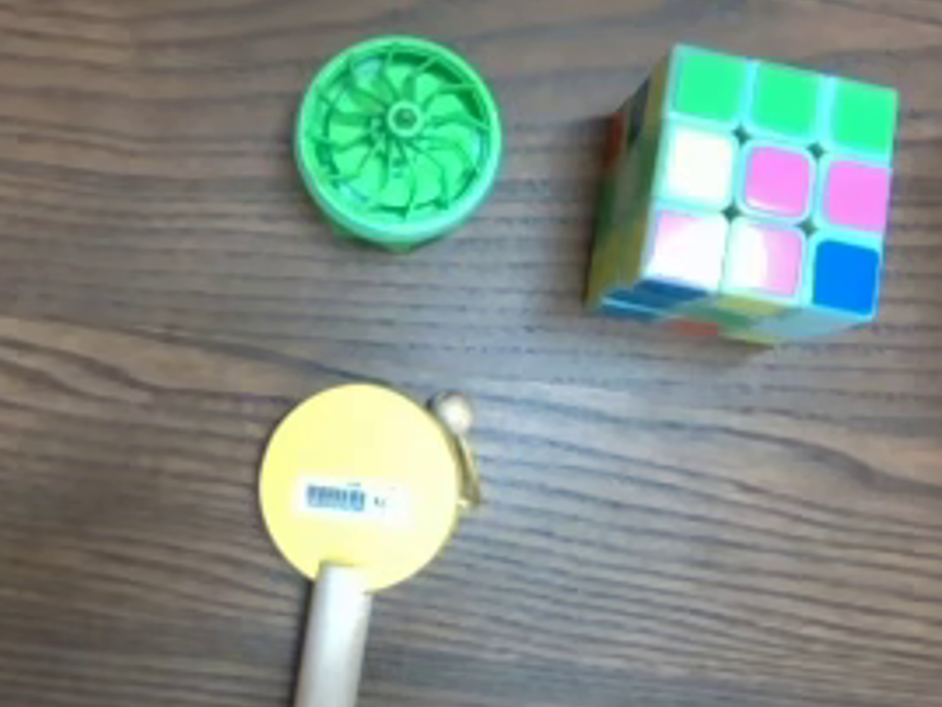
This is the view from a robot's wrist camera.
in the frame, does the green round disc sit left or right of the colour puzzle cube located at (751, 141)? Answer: left
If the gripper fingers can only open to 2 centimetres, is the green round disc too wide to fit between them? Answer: yes
